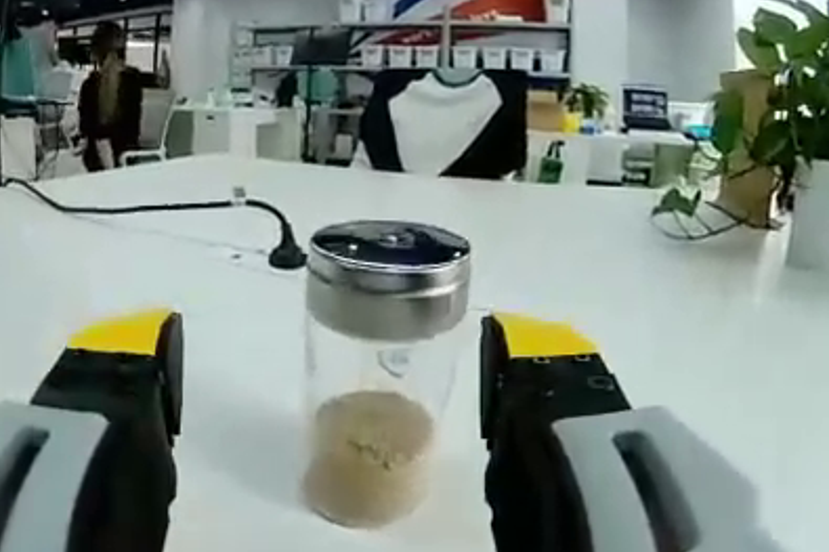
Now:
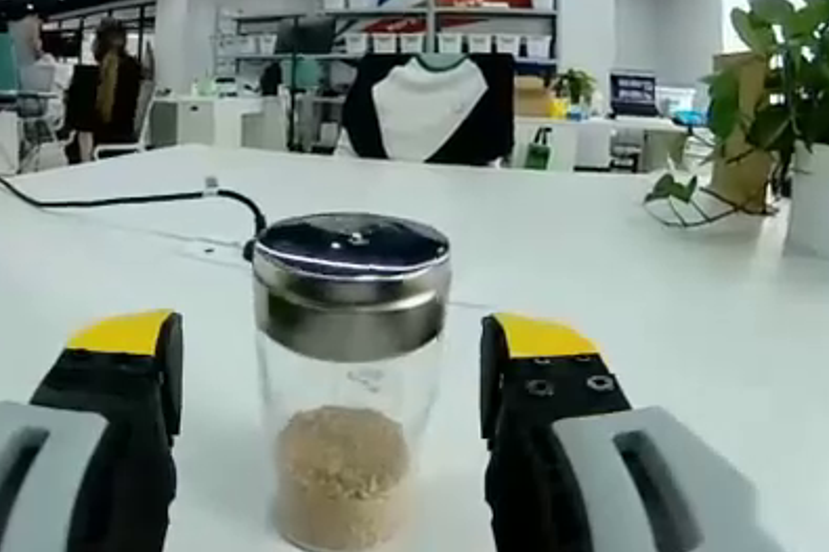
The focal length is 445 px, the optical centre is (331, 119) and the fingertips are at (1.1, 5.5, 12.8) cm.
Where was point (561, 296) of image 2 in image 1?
[567, 302]
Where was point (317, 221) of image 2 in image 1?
[355, 228]
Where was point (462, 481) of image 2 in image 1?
[471, 465]
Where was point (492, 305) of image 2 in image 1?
[492, 307]
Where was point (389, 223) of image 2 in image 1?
[417, 229]
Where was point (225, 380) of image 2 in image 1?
[252, 375]
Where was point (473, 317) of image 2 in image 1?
[476, 317]
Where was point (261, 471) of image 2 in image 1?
[295, 449]
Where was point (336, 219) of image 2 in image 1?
[369, 226]
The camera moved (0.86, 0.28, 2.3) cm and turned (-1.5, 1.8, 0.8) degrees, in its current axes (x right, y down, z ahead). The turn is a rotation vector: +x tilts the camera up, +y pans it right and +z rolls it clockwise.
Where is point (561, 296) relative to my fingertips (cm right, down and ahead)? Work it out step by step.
Same point in image 1: (567, 302)
Lens distortion: too large to triangulate
Estimated depth ≈ 30.8 cm
Right of the camera ≈ 18.8 cm
Down from the camera ≈ 14.6 cm
Offset = (right, down, depth) - fingertips = (18.8, 14.6, 30.8) - (1.1, 5.5, 12.8) = (17.7, 9.1, 18.0) cm
Between the fingers? no
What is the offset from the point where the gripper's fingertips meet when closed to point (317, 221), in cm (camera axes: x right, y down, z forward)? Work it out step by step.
Same point in image 1: (355, 228)
Lens distortion: small
Without the rotation = (355, 228) rotated by (1.5, -1.8, -0.8) degrees = (342, 215)
Parallax in x = 342 - 317 = 25 px
Pixels from centre = 342 - 331 = 11 px
Depth = (focal length · move right - pixels from centre · move ahead) / parallax = (445 · 0.86 - 11 · 2.3) / 25 = (382.7 - 25.3) / 25 = 357.4 / 25 = 14.3 cm
Right of the camera = (x - centre x) · depth / focal length = (317 - 331) · 14.3 / 445 = -0.4 cm
Down from the camera = (y - centre y) · depth / focal length = (221 - 119) · 14.3 / 445 = 3.3 cm
Offset = (right, down, depth) - fingertips = (-0.4, 3.3, 14.3) - (1.1, 5.5, 12.8) = (-1.5, -2.2, 1.5) cm
Between the fingers? no
